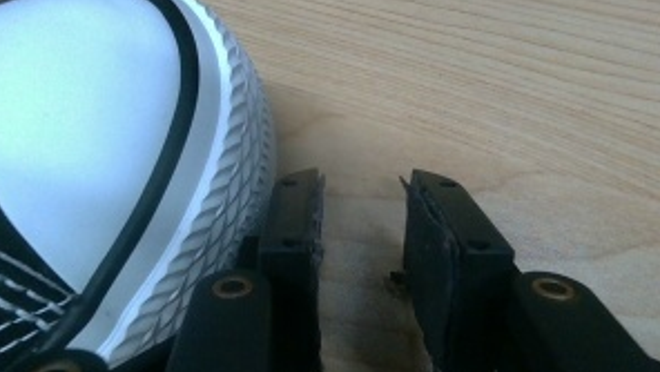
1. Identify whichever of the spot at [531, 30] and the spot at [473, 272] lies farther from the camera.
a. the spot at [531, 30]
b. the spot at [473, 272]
a
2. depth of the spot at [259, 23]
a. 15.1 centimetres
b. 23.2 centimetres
a
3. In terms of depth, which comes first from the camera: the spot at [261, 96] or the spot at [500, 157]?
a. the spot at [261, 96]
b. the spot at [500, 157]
a
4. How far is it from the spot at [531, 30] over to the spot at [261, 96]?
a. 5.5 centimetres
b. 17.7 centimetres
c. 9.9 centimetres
c
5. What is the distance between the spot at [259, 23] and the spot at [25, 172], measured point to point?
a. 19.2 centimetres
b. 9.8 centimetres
b
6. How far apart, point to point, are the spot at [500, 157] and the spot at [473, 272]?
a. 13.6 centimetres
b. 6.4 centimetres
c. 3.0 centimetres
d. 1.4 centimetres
b
